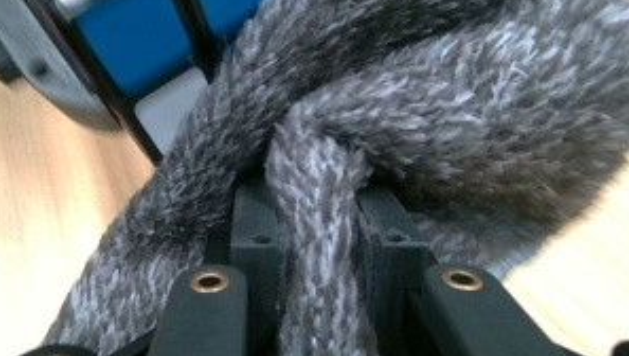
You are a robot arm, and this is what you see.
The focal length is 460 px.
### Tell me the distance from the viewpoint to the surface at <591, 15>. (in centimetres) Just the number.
8.2

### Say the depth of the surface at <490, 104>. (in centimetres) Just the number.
8.0

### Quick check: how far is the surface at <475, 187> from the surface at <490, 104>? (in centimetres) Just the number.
1.5

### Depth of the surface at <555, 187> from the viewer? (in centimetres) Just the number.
8.7

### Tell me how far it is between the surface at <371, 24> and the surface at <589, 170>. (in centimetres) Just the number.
4.7

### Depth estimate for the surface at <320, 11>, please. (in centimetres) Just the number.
7.7

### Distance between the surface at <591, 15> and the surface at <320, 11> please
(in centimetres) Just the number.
4.6

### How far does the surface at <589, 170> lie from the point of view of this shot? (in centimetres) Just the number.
8.8

